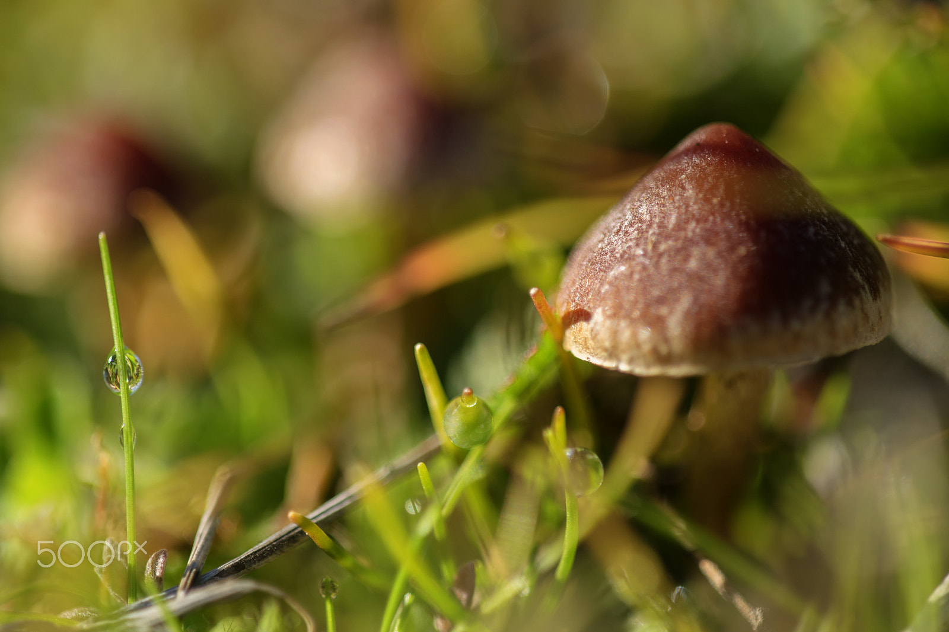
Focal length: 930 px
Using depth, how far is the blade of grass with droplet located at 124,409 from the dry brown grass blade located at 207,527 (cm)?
0.7cm

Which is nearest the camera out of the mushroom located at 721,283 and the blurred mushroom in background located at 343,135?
The mushroom

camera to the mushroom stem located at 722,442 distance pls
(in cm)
4.9cm

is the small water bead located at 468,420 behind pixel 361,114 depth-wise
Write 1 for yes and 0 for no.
0

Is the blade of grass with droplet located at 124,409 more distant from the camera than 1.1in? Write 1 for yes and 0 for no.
1

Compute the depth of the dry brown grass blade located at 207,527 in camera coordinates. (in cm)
4.3cm

